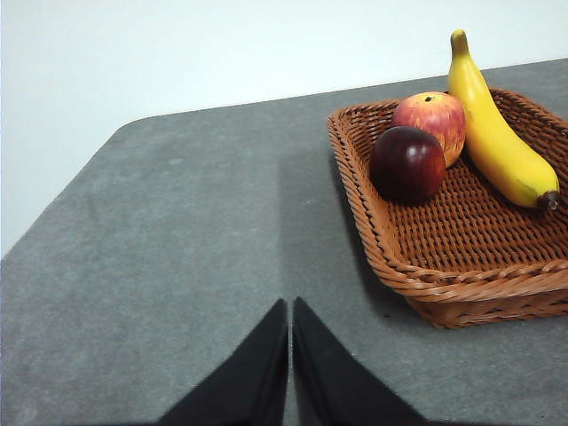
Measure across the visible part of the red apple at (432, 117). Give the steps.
Actual size ≈ 6.8 cm
Opposite edges: (407, 98), (463, 142)
Apparent size = √((463 - 407)² + (142 - 98)²) = 71 px
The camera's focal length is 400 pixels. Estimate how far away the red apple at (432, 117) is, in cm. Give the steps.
Depth = focal length · actual size / apparent size = 400 · 6.8 / 71 = 38.3 cm
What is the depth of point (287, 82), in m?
0.699
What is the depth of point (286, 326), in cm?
10.5
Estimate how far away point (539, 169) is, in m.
0.306
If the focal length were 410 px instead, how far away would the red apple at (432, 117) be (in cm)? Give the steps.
Depth = focal length · actual size / apparent size = 410 · 6.8 / 71 = 39.3 cm
